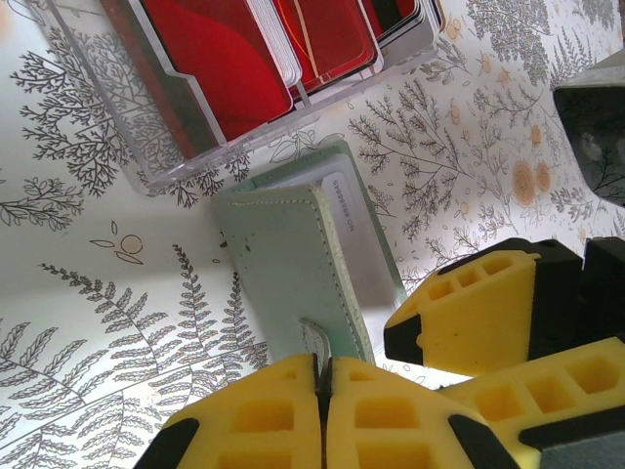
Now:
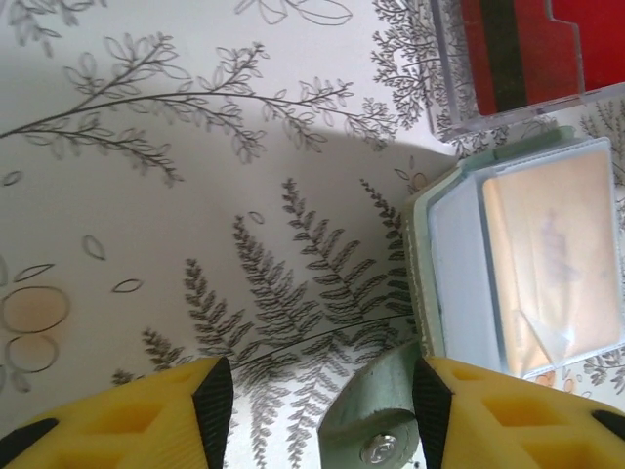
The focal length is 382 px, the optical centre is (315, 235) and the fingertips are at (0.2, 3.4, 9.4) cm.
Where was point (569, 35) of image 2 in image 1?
[188, 88]
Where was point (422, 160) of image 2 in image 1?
[129, 221]
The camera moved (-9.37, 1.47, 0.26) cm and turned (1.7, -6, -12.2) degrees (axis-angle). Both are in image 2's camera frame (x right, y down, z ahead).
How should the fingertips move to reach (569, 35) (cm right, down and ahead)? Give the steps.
Same point in image 1: (188, 88)
Lens distortion: small
With the camera's turn undone = (188, 88) rotated by (-1.7, 6, 12.2) degrees = (263, 86)
Disparity in x = 263 - 569 = -306 px
Pixels from centre = 263 - 315 = -52 px
Depth = (focal length * move right - pixels from centre * move ahead) / disparity = (382 * (-9.37) - (-52) * 0.26) / (-306) = (-3579.34 - (-13.52)) / (-306) = -3565.82 / (-306) = 11.7 cm
Right of the camera = (x - centre x) * depth / focal length = (569 - 315) * 11.7 / 382 = 7.8 cm
Down from the camera = (y - centre y) * depth / focal length = (35 - 235) * 11.7 / 382 = -6.1 cm
From the fingertips = (right, down, depth) - fingertips = (7.8, -6.1, 11.7) - (0.2, 3.4, 9.4) = (7.6, -9.5, 2.3) cm
Between the fingers? no
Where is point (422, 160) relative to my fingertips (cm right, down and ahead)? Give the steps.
Same point in image 1: (129, 221)
Lens distortion: small
With the camera's turn undone = (129, 221) rotated by (-1.7, 6, 12.2) degrees = (182, 200)
Disparity in x = 182 - 422 = -240 px
Pixels from centre = 182 - 315 = -133 px
Depth = (focal length * move right - pixels from centre * move ahead) / disparity = (382 * (-9.37) - (-133) * 0.26) / (-240) = (-3579.34 - (-34.58)) / (-240) = -3544.76 / (-240) = 14.8 cm
Right of the camera = (x - centre x) * depth / focal length = (422 - 315) * 14.8 / 382 = 4.1 cm
Down from the camera = (y - centre y) * depth / focal length = (160 - 235) * 14.8 / 382 = -2.9 cm
From the fingertips = (right, down, depth) - fingertips = (4.1, -2.9, 14.8) - (0.2, 3.4, 9.4) = (3.9, -6.3, 5.4) cm
Between the fingers? no
